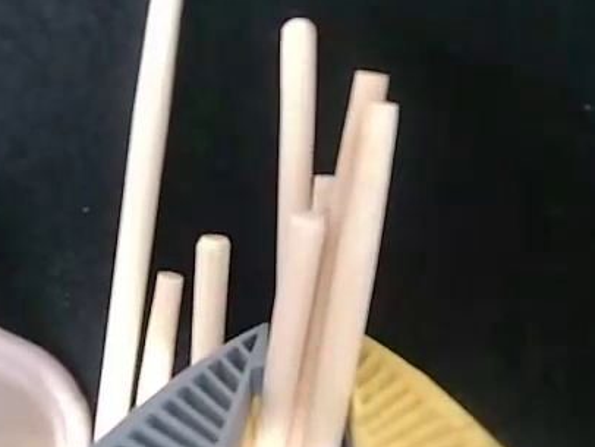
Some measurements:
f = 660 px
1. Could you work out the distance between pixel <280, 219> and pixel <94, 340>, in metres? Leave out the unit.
0.045
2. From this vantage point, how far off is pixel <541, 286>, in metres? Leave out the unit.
0.112
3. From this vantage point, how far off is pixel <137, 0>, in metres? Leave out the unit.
0.114
